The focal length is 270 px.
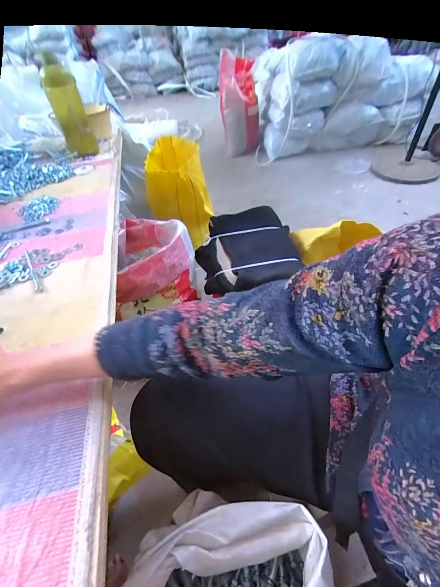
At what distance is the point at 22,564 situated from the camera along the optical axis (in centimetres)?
24.1

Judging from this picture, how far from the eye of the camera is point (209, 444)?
397 mm

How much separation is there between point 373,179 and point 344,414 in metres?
1.957

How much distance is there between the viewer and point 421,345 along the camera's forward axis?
0.489 feet

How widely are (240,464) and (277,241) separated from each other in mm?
638

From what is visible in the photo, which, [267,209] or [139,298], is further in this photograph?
[267,209]

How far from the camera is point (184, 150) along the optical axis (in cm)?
105.9

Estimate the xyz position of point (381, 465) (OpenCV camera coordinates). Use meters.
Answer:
(0.152, 0.161, 0.256)

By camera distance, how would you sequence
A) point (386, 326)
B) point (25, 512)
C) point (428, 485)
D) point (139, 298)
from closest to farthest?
point (386, 326) → point (428, 485) → point (25, 512) → point (139, 298)

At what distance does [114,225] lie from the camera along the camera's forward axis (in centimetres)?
61.2

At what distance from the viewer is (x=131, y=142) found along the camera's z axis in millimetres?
1114

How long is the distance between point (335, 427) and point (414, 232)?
304mm

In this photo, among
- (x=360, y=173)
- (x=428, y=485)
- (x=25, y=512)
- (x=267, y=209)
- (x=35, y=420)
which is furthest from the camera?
(x=360, y=173)

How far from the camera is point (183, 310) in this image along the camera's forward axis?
30.2 centimetres

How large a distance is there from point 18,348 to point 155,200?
2.811ft

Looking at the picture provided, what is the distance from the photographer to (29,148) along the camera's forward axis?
0.954m

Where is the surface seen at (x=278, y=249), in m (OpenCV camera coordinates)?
(0.179, -0.135, 0.841)

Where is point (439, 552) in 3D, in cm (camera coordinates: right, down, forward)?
(16.6, 19.5, 20.6)

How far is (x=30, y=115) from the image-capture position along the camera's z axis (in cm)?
179.8

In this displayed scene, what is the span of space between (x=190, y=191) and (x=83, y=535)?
97.7 centimetres

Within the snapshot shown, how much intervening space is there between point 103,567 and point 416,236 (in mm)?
367

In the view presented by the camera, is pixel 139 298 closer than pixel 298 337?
No

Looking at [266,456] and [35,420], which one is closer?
[35,420]
